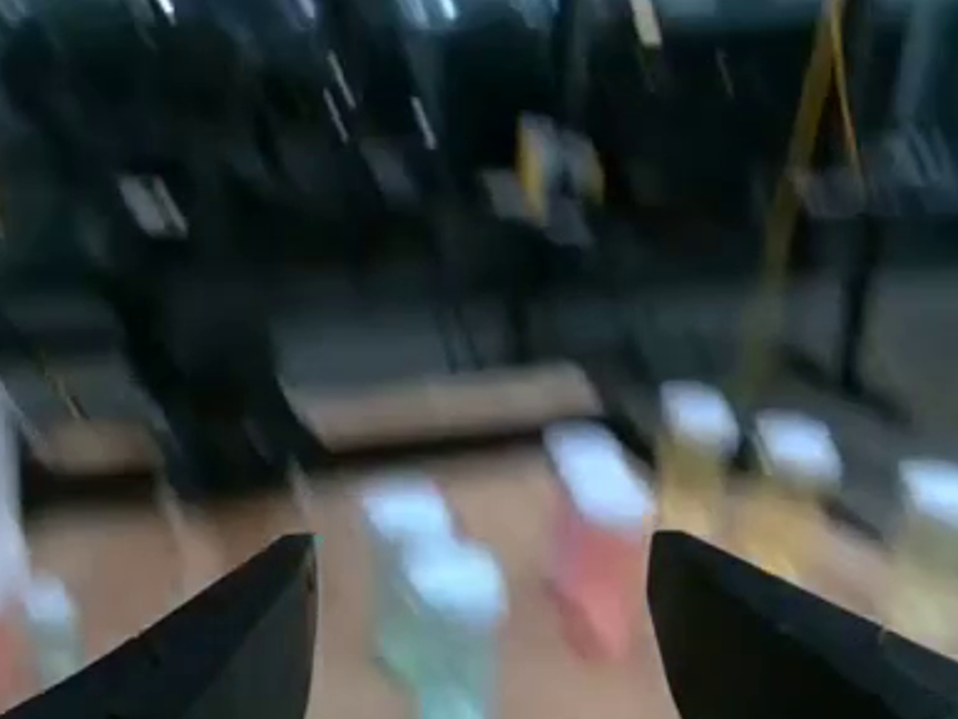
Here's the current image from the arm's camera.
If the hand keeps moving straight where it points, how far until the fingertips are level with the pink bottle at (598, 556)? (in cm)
around 14.1 centimeters
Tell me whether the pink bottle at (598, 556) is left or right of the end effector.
right
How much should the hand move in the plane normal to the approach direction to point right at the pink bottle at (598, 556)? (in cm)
4.9 centimeters right and 8.0 centimeters down
